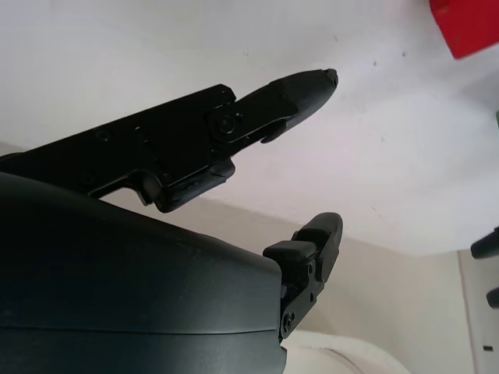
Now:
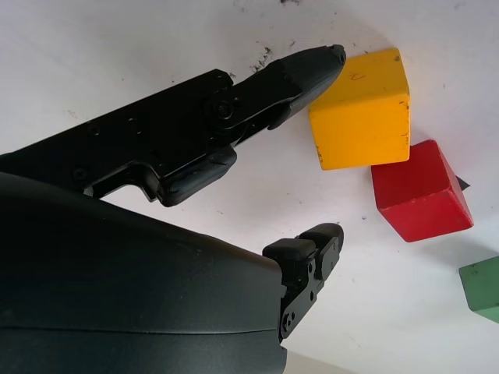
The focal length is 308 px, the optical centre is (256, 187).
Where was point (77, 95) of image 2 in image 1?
out of view
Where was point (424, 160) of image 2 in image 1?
out of view
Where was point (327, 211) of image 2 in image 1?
[365, 47]
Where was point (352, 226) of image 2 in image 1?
[391, 65]
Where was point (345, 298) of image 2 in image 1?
[371, 159]
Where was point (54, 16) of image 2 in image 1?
out of view
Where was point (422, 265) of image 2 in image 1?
[457, 110]
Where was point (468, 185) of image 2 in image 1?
out of view
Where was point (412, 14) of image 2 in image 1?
out of view
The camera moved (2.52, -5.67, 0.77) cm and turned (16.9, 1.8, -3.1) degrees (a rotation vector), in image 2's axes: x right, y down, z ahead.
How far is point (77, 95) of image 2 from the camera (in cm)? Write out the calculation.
Same point in image 1: out of view, so can't triangulate
Estimated depth ≈ 23.2 cm
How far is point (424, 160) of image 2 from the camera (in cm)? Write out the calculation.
Same point in image 1: out of view, so can't triangulate
Estimated depth ≈ 20.0 cm
